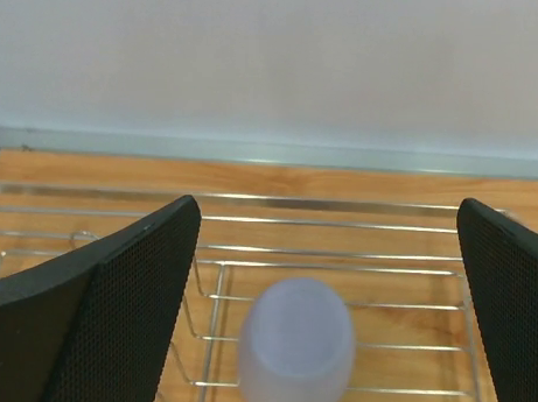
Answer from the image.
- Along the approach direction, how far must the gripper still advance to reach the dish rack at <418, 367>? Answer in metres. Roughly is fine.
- 0.02 metres.
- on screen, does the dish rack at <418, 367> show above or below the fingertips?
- Below.
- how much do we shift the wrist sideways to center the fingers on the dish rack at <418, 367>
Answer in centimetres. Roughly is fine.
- Right by 7 centimetres.
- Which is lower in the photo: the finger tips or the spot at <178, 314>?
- The spot at <178, 314>.
